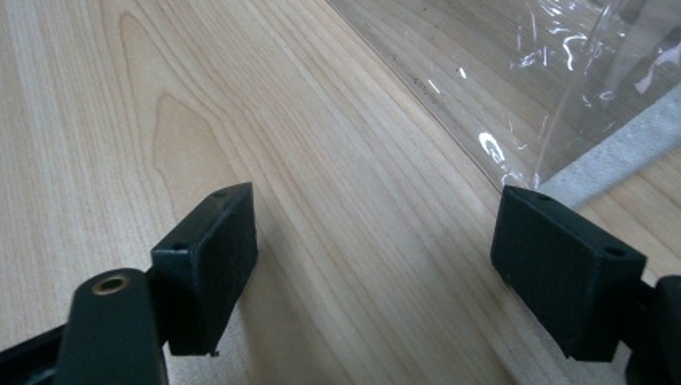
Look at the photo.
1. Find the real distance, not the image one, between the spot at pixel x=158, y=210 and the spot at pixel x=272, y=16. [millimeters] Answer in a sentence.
The straight-line distance between the spot at pixel x=158, y=210 and the spot at pixel x=272, y=16 is 101 millimeters.
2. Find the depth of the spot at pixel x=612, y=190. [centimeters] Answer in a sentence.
From the lens, the spot at pixel x=612, y=190 is about 11.4 centimeters away.
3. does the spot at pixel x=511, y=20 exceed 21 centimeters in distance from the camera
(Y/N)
N
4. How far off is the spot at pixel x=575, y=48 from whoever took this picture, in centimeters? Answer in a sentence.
The distance from the camera to the spot at pixel x=575, y=48 is 14.6 centimeters.
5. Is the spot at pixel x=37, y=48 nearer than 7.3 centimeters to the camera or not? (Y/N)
N
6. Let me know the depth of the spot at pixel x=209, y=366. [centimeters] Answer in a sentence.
The distance between the lens and the spot at pixel x=209, y=366 is 8.9 centimeters.
